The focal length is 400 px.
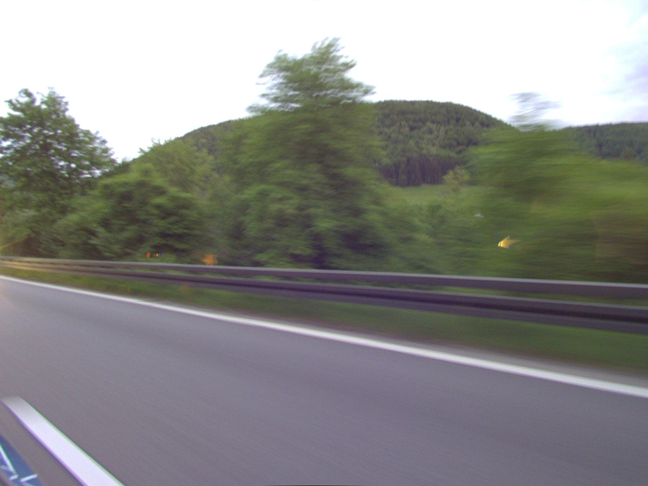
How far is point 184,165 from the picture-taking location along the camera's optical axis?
6284 centimetres

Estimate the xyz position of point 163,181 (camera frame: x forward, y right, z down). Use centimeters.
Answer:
(2497, -1003, -372)

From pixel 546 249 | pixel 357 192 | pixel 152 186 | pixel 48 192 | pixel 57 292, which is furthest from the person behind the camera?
pixel 48 192

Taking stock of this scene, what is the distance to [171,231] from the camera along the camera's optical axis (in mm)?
23451

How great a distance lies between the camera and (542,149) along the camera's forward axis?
1305 cm

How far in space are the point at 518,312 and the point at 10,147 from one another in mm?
41642

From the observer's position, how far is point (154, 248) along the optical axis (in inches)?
917

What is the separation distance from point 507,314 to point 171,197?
21.2 metres

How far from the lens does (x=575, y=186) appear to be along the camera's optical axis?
13.4 m

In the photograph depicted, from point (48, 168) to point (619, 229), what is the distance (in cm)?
3818

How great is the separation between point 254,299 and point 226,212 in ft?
66.4

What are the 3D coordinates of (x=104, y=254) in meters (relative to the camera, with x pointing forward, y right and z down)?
(24.75, -13.60, 0.67)

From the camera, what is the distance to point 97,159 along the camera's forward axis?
38.3 metres

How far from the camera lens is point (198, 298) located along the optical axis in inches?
424

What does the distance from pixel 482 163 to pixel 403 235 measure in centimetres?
1846

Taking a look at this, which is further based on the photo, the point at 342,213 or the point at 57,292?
the point at 342,213

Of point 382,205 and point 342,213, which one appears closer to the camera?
point 342,213

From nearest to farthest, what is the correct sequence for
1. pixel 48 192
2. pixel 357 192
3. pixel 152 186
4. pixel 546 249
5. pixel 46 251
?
1. pixel 546 249
2. pixel 152 186
3. pixel 357 192
4. pixel 46 251
5. pixel 48 192

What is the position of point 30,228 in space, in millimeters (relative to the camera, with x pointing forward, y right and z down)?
(33073, -24339, -1187)

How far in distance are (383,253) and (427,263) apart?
2844mm

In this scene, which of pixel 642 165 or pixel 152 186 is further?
pixel 642 165

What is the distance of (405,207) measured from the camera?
110 feet

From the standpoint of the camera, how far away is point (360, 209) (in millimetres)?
25049
